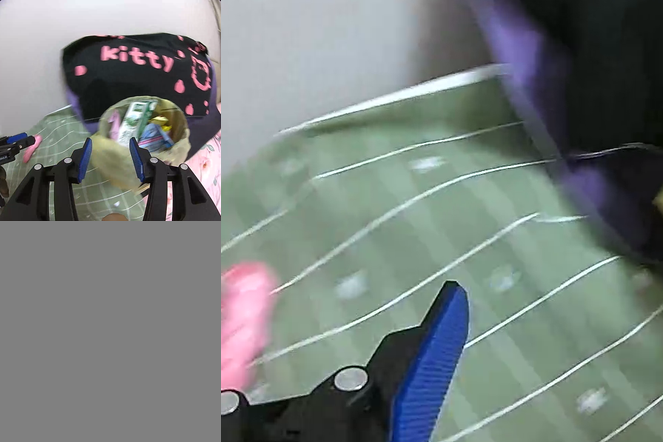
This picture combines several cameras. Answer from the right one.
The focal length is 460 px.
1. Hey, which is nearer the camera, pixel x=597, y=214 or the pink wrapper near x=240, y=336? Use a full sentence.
Weighing pixel x=597, y=214 against the pink wrapper near x=240, y=336 for camera distance, the nearer is the pink wrapper near x=240, y=336.
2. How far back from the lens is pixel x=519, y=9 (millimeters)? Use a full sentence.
Looking through the camera, pixel x=519, y=9 is about 278 mm away.
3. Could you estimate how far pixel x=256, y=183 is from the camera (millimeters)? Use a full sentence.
The camera sees pixel x=256, y=183 at a depth of 315 mm.
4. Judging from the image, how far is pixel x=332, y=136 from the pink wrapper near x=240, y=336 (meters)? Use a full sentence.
The pink wrapper near x=240, y=336 lies at a distance from pixel x=332, y=136 of about 0.150 m.
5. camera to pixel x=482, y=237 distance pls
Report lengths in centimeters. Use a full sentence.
In camera coordinates, pixel x=482, y=237 has a depth of 28.9 cm.
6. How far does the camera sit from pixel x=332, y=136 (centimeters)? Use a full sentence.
Pixel x=332, y=136 has a depth from the camera of 31.7 cm.
